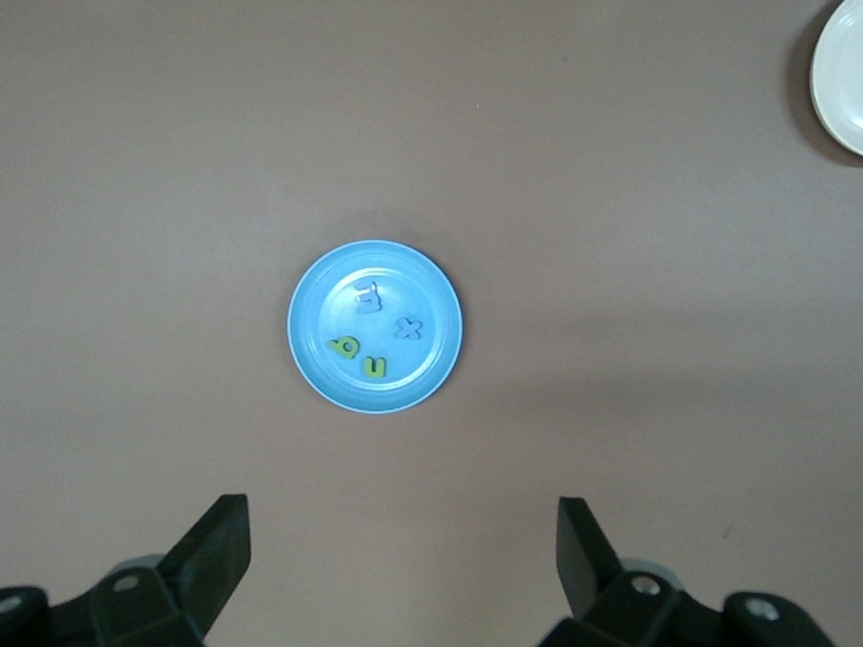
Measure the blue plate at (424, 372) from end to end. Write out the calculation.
Physical span ≈ 20.1 cm
Edge pixels: (287, 326), (463, 326)
Span in pixels = 463 − 287 = 176 px
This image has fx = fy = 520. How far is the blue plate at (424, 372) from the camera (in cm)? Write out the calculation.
Distance = focal length × physical span / span in pixels = 520 × 20.1 / 176 = 59.4 cm
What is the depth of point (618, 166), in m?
0.60
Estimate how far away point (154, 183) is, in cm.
60.6
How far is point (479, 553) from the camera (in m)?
0.65
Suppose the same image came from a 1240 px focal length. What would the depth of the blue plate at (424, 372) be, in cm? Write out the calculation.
Distance = focal length × physical span / span in pixels = 1240 × 20.1 / 176 = 141.6 cm
